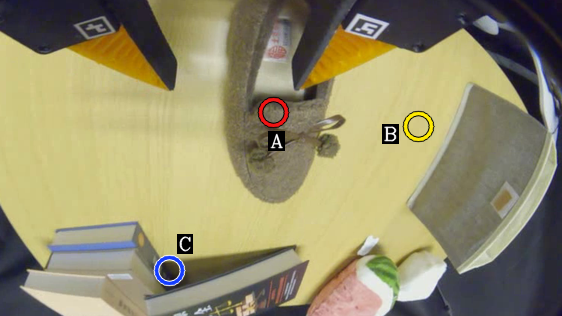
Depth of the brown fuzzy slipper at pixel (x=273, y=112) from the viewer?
The depth is 17.9 centimetres.
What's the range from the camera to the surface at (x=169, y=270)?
Approximately 36.0 centimetres.
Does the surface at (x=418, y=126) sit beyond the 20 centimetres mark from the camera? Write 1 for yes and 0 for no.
1
